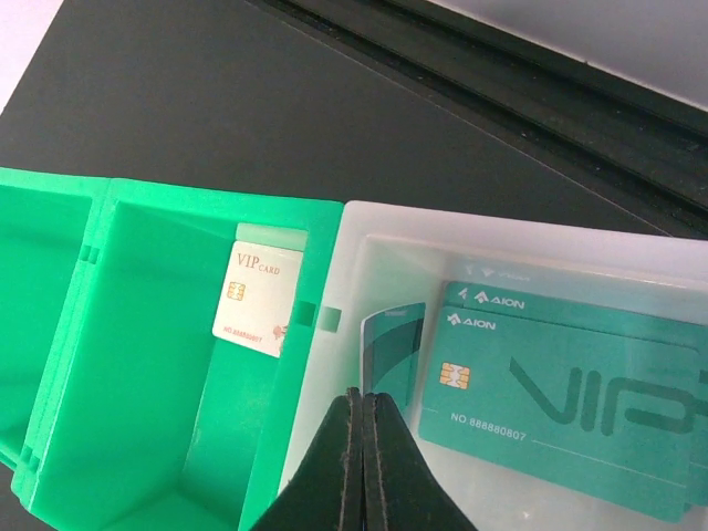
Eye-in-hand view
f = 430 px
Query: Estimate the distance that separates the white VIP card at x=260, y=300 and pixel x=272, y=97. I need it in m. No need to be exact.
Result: 0.13m
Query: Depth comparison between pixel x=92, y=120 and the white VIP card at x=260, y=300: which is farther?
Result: Pixel x=92, y=120
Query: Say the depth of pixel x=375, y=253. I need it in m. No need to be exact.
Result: 0.12m
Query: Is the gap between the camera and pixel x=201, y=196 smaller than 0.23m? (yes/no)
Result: Yes
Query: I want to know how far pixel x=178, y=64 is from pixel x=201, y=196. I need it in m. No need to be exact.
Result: 0.21m
